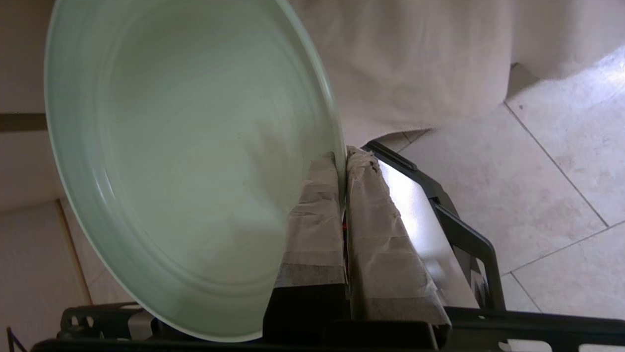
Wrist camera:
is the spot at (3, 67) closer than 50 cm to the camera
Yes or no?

Yes.

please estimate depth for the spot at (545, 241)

61.9 cm.

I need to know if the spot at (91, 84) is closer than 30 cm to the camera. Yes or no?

Yes.

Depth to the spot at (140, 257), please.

21.1 cm.

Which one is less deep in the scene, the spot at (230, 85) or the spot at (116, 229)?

The spot at (230, 85).

